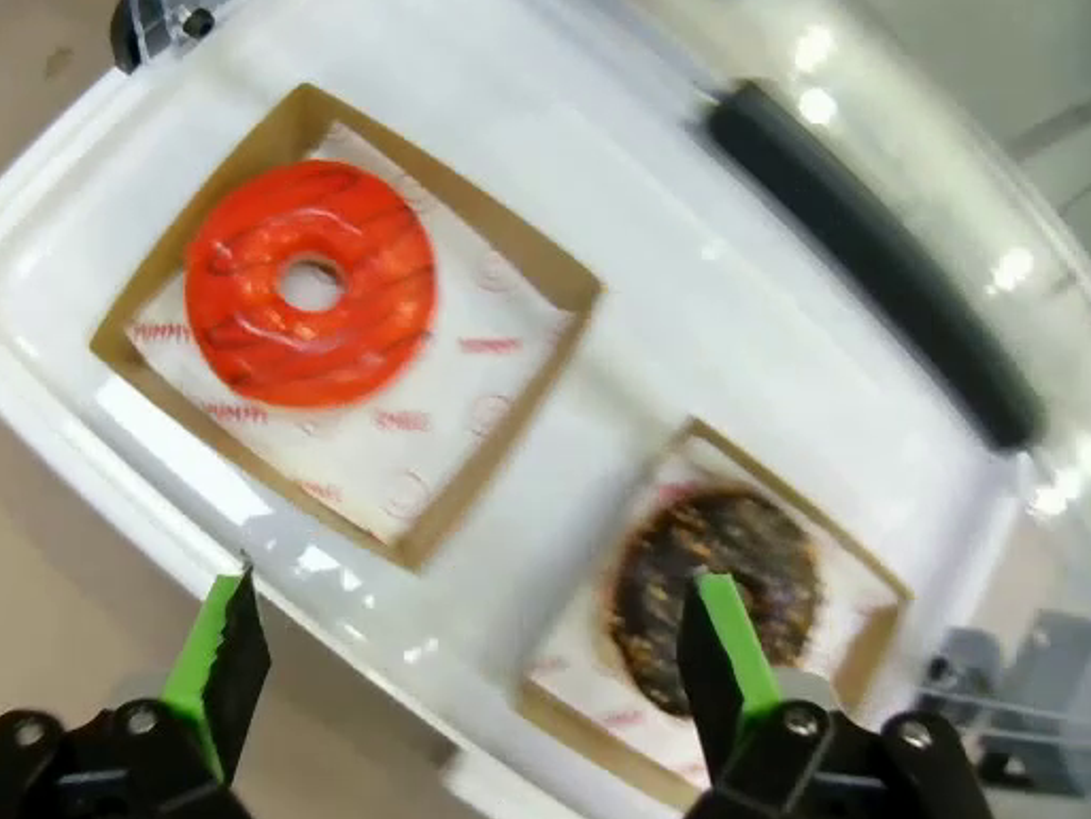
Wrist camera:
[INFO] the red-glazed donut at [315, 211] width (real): 3 inches
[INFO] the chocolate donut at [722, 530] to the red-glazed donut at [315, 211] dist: 8 inches
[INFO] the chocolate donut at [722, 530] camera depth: 11 inches
